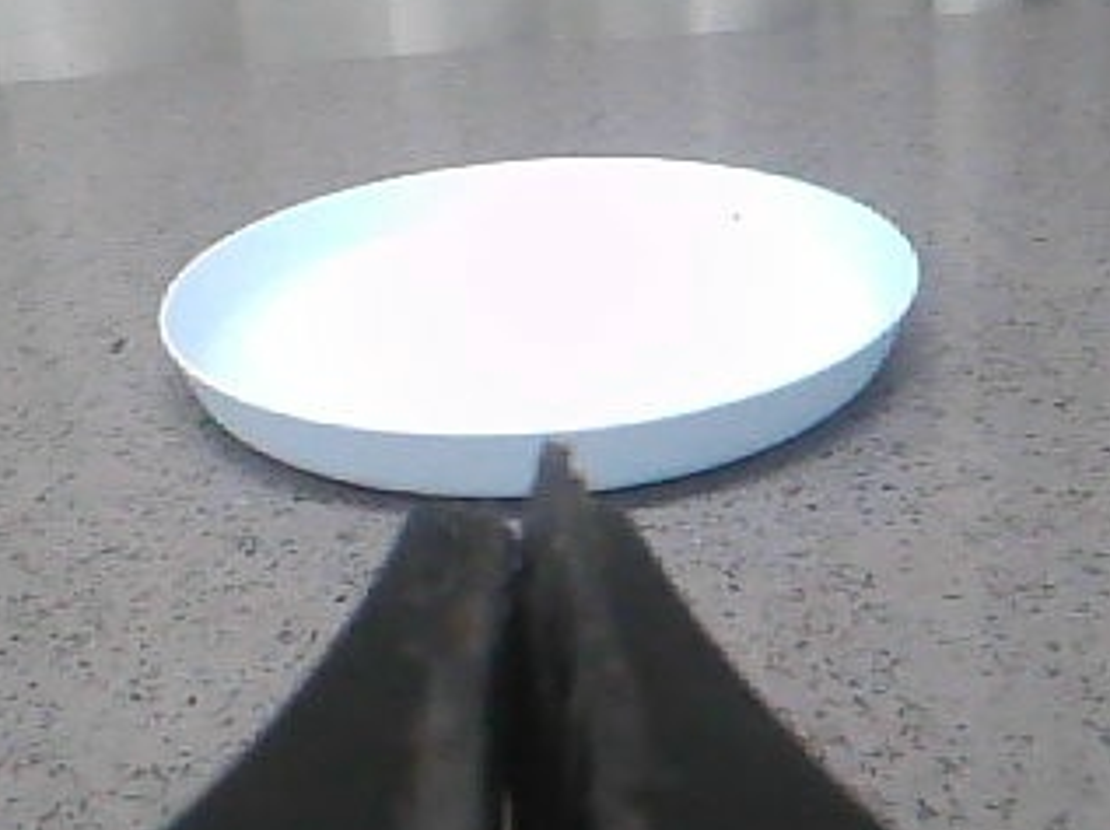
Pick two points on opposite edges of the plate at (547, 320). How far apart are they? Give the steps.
Actual size ≈ 17.3 cm
Edges: (167, 350), (911, 302)
Size in the image = sqrt((911 - 167)^2 + (350 - 302)^2) = 746 px
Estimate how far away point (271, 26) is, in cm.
75.9
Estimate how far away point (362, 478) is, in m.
0.358
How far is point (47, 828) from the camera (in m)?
0.266
